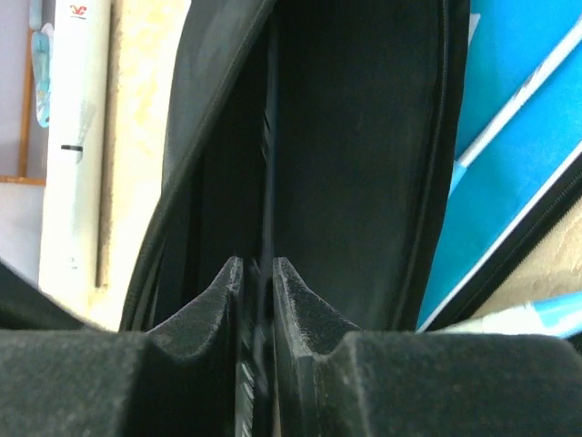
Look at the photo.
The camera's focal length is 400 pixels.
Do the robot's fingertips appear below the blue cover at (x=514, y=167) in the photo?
Yes
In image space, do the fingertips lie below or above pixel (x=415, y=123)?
Below
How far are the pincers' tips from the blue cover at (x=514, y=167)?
About 0.166 m
